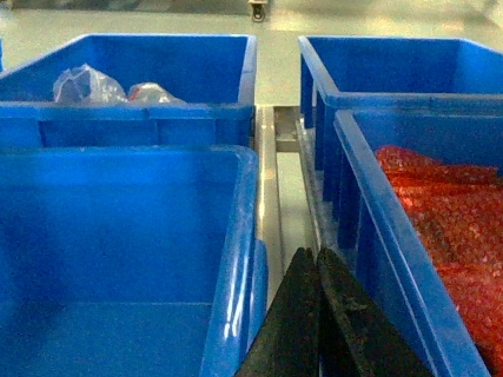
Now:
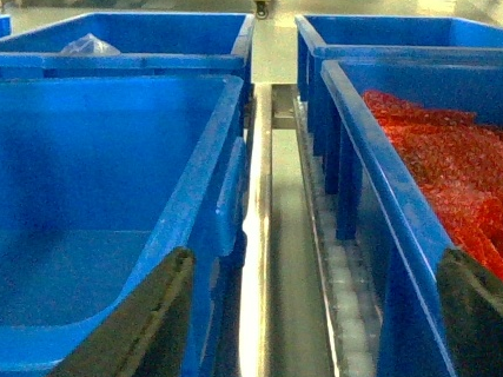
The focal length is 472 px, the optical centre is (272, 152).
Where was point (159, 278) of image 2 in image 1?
on the gripper
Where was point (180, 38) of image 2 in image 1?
[179, 60]
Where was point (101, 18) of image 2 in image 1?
[97, 39]
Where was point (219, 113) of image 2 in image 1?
[237, 212]
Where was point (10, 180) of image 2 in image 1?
[5, 253]
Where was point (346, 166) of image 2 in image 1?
[366, 239]
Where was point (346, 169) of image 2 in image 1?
[366, 241]
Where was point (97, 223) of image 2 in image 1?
[99, 295]
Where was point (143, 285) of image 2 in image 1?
on the gripper
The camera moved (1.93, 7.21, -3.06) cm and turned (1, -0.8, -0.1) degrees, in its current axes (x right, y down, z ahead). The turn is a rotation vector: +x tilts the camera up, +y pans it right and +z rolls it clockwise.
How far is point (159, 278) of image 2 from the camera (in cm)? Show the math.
Same point in image 1: it moves with the camera, so can't triangulate
Estimated depth ≈ 9.0 cm
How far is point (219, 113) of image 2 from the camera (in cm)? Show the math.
Same point in image 1: (237, 212)
Lens distortion: small
Without the rotation = (237, 212) rotated by (-1, 0.8, 0.1) degrees = (243, 220)
Disparity in y = 220 - 113 = 107 px
Pixels from centre = 220 - 152 = 68 px
Depth = (focal length * move down - pixels from centre * move ahead) / disparity = (472 * 7.21 - 68 * (-3.06)) / 107 = (3403.12 - (-208.08)) / 107 = 3611.2 / 107 = 33.7 cm
